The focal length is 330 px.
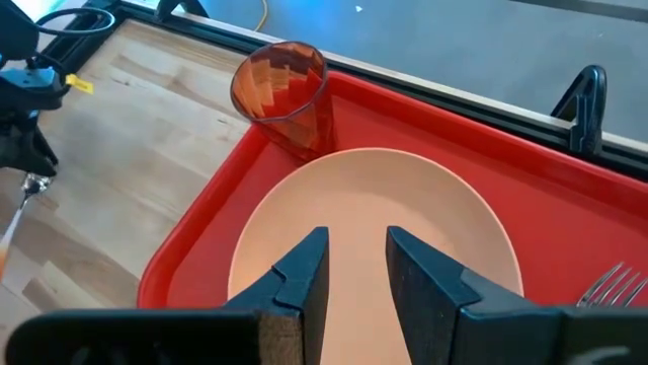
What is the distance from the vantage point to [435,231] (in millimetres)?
319

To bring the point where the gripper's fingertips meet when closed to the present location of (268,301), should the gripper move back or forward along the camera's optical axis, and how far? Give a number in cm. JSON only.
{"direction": "back", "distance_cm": 5.0}

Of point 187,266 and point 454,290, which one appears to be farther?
point 187,266

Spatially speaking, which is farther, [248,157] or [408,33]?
[408,33]

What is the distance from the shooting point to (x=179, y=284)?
13.86 inches

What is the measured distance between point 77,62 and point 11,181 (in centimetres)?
21.6

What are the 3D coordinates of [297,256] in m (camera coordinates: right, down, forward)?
(-0.008, 0.018, 0.080)

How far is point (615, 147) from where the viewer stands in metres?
0.30

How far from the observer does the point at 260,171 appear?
1.284 ft

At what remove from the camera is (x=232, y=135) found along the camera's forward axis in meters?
0.42

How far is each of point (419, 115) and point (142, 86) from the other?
1.365 ft

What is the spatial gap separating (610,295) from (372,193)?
0.719 ft

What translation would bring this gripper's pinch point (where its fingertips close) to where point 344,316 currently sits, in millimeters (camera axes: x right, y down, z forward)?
(3, 105, 195)

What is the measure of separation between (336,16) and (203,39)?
1409mm

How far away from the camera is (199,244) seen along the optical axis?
36.7cm

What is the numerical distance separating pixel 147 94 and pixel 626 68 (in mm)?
1679

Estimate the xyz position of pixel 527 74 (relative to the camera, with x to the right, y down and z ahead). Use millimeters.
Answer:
(825, -455, 1367)

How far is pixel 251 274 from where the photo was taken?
0.31 meters

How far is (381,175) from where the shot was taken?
33.1 centimetres

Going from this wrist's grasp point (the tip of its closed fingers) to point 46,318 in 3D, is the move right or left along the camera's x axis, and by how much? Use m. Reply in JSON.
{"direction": "left", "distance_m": 0.040}

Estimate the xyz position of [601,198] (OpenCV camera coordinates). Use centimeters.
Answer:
(25.1, 1.4, 30.0)

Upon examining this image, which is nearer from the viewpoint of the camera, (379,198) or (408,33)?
(379,198)

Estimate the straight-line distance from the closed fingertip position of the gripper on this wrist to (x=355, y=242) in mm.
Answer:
226

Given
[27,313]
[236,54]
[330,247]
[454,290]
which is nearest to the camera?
[454,290]

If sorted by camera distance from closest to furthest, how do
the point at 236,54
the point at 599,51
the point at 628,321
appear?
the point at 628,321 → the point at 236,54 → the point at 599,51

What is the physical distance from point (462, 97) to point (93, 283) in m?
0.47

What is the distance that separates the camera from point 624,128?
119.1 centimetres
